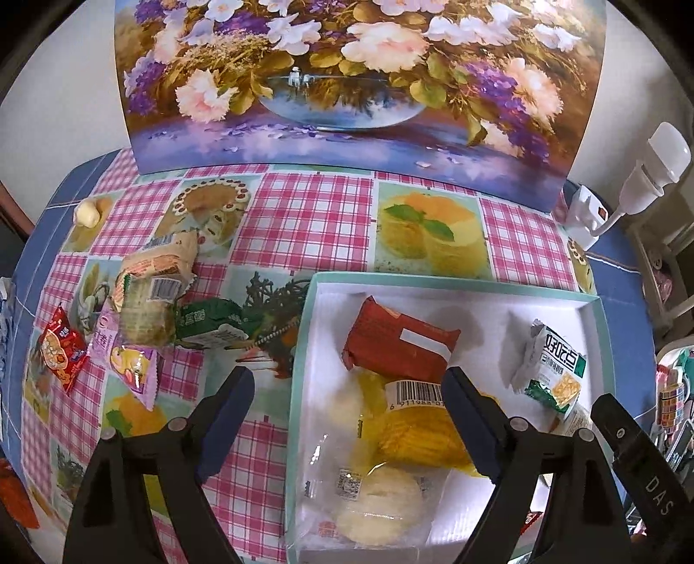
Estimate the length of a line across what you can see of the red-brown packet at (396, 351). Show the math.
Physical size ≈ 4.5 cm
Endpoints: (386, 378), (411, 316)
Apparent size = sqrt((411 - 386)^2 + (378 - 316)^2) = 67 px
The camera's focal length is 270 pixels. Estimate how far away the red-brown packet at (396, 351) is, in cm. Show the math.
Distance = focal length * physical size / apparent size = 270 * 4.5 / 67 = 18.1 cm
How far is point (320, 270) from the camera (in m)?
0.222
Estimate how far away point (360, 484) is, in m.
0.119
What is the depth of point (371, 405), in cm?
15.2
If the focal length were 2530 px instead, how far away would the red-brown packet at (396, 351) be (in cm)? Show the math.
Distance = focal length * physical size / apparent size = 2530 * 4.5 / 67 = 169.9 cm
